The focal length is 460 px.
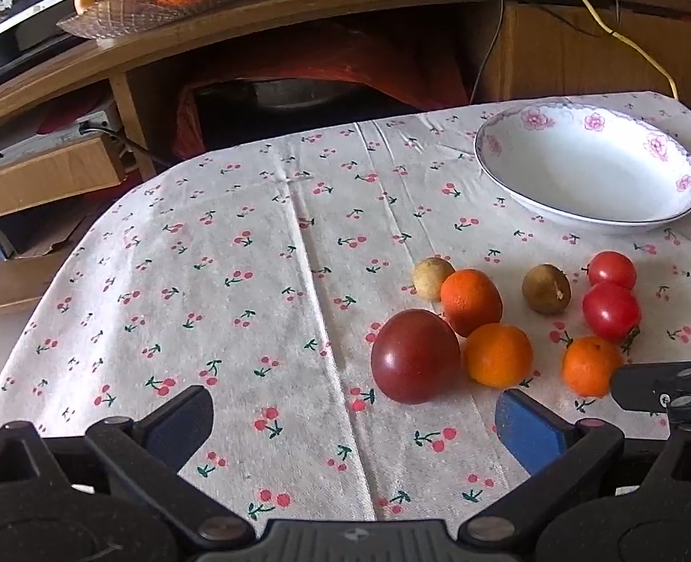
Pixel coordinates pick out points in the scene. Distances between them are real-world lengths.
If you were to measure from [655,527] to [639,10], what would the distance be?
1.816 ft

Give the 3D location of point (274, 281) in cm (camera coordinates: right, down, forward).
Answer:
(-4.5, 0.0, 28.5)

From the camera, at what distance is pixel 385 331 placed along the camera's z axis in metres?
0.202

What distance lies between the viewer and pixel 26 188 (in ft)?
1.375

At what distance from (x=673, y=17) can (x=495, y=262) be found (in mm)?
430

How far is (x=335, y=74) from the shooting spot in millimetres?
450

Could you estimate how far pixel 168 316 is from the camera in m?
0.271

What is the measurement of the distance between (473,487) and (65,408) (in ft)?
0.764

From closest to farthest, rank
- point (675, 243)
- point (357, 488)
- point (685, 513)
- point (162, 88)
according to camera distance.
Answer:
point (685, 513) < point (357, 488) < point (675, 243) < point (162, 88)

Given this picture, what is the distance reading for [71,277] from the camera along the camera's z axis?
1.113ft

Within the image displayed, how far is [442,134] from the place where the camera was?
0.392m

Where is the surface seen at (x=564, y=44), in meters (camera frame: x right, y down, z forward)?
(0.232, -0.253, 0.399)

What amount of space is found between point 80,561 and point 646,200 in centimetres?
37.3

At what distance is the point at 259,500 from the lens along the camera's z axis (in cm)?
18.0

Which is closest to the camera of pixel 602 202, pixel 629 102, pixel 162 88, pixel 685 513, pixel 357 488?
pixel 685 513

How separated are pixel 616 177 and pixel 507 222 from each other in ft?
0.371

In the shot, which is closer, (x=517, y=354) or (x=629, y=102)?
(x=517, y=354)

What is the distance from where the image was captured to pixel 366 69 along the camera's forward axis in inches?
17.97

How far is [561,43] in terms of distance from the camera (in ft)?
1.308

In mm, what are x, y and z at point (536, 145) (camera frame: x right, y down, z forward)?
(162, -115, 352)

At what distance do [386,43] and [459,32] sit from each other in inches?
5.13

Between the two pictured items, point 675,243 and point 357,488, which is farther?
point 675,243

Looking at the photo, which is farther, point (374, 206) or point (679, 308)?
point (374, 206)
